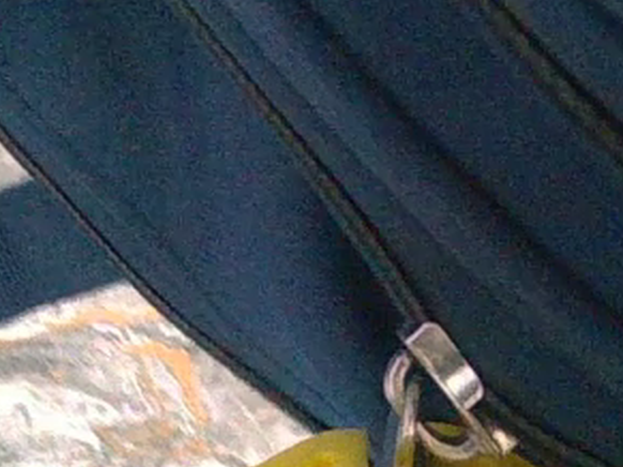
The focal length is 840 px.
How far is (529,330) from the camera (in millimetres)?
72

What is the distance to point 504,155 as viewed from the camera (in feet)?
0.222

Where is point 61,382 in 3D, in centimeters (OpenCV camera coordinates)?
(-5.0, 3.0, 17.4)

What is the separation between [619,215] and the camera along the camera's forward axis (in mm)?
64

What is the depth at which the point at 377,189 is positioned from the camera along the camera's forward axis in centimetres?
7.5

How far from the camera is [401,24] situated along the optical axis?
68 mm

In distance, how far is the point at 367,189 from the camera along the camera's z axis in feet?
0.246

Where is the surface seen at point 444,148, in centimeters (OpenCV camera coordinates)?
(1.1, -0.7, 7.0)

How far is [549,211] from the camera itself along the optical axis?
0.221 feet

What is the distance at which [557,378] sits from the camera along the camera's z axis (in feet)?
0.239

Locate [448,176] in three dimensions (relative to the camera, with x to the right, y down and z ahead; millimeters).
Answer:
(12, -5, 70)

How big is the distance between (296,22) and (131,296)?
0.108 meters

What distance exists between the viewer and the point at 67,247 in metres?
0.168
